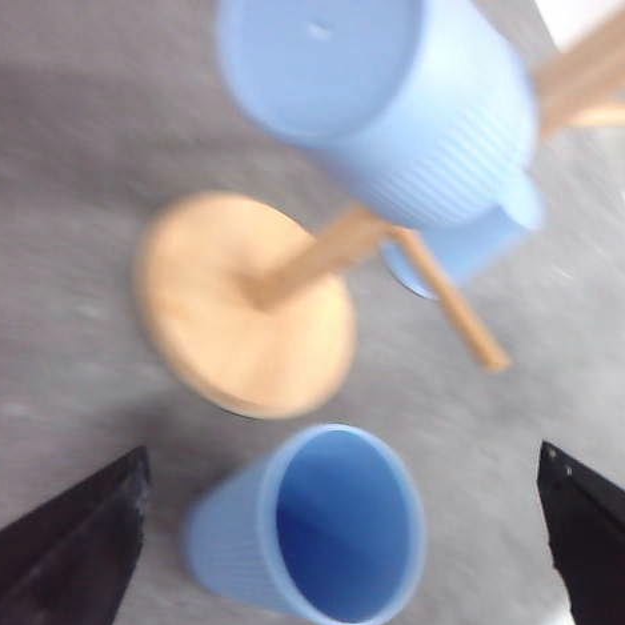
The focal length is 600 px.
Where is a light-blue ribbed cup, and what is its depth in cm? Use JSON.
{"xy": [311, 533], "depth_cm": 33.4}
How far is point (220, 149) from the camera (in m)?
0.439
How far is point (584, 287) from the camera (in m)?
0.705
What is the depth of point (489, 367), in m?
0.270
